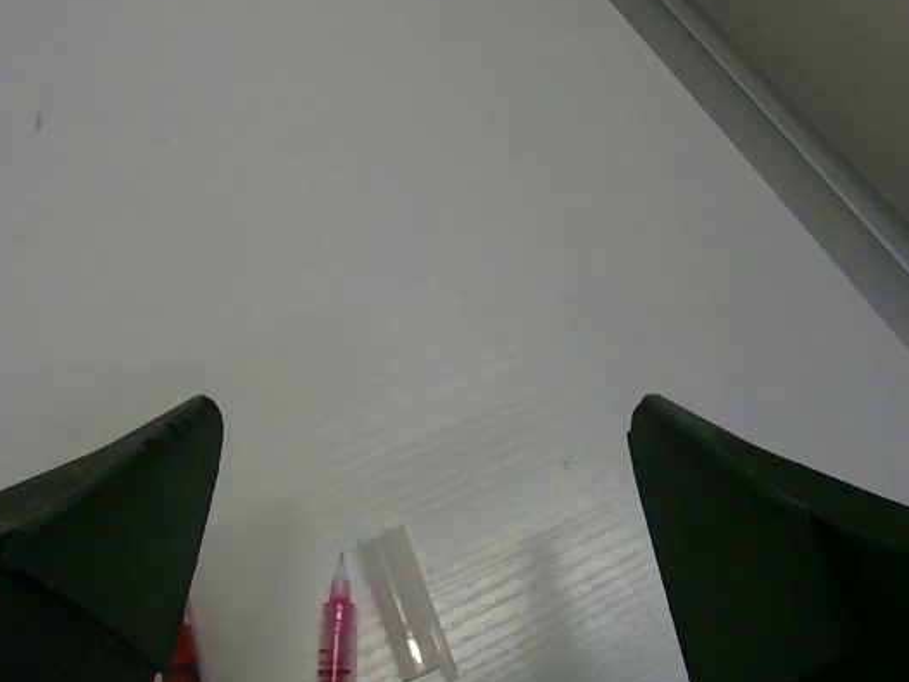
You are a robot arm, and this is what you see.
lens-to-red pen @ (340, 613) distance - 7.6in
lateral gap from the jaws to the red pen @ (340, 613) - Left: 1.0in
